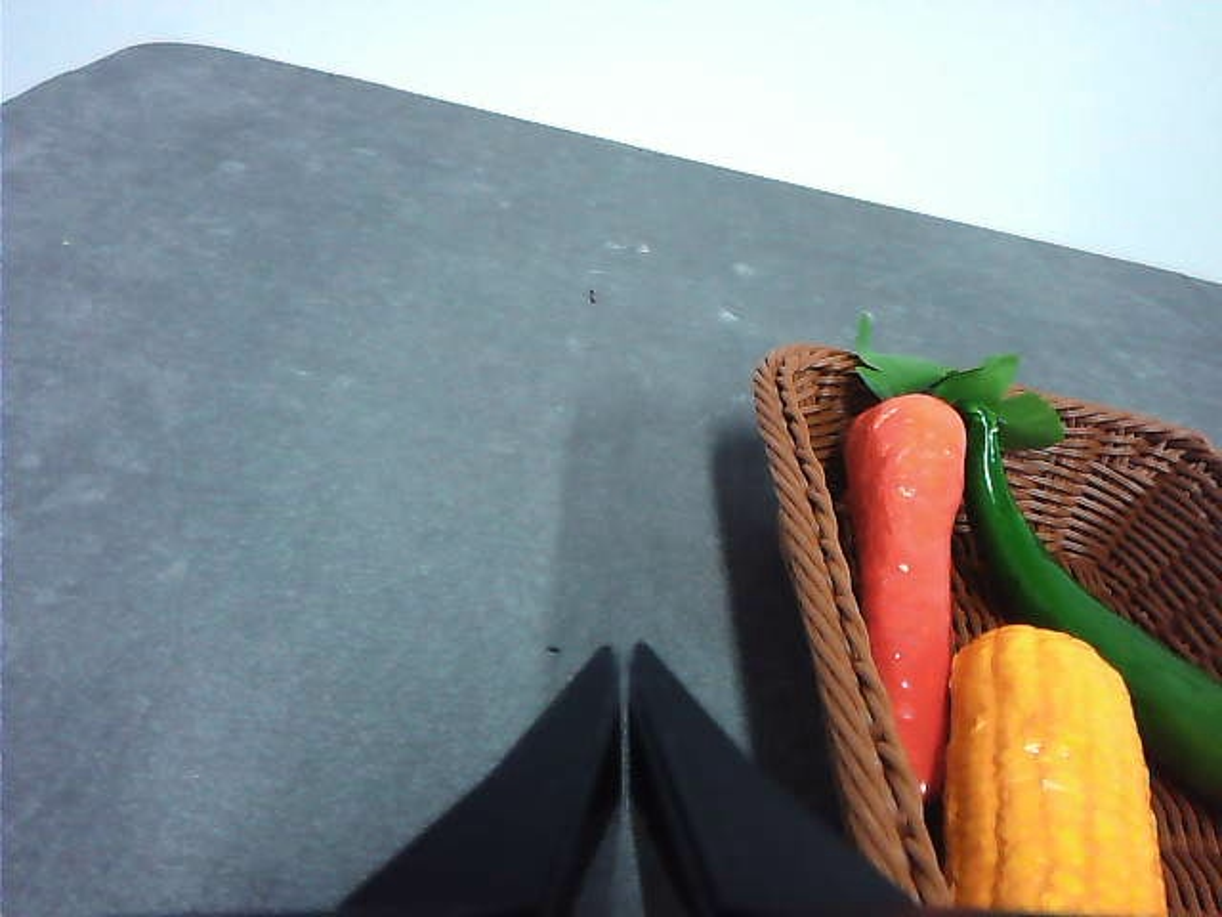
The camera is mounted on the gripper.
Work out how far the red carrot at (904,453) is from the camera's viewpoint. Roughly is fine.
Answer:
289 mm
